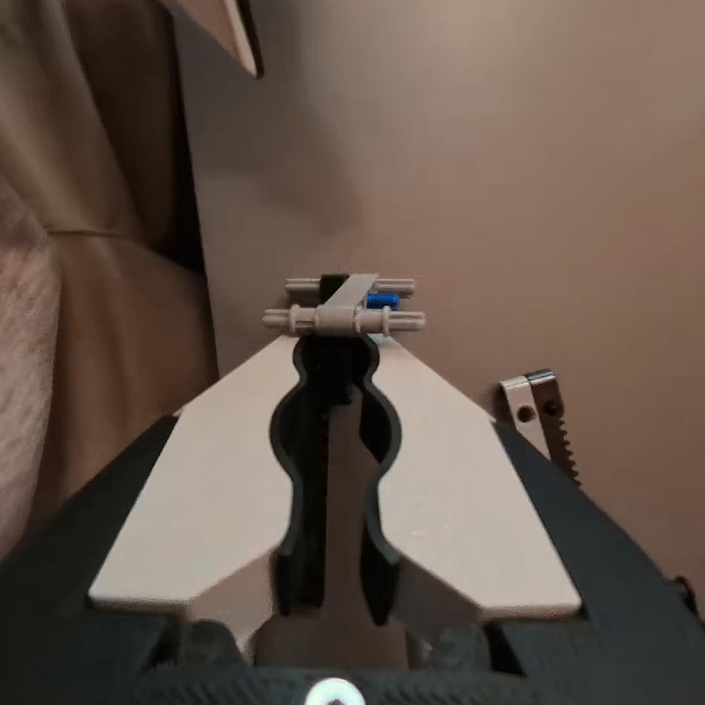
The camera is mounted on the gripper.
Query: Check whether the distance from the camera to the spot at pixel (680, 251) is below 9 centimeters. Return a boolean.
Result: False
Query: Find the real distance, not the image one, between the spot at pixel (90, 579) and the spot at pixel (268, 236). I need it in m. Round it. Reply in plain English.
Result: The real-world distance between the spot at pixel (90, 579) and the spot at pixel (268, 236) is approximately 0.12 meters.
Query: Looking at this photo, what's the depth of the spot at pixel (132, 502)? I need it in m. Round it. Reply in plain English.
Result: The camera is separated from the spot at pixel (132, 502) by 0.08 meters.
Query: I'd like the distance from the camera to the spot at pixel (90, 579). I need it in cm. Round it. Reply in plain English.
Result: The spot at pixel (90, 579) has a depth from the camera of 6 centimeters.
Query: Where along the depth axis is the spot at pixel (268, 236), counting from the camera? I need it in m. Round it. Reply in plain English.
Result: The range from the camera to the spot at pixel (268, 236) is 0.17 meters.
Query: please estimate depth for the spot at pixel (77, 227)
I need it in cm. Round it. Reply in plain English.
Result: From where the picture was taken, the spot at pixel (77, 227) is about 19 centimeters away.
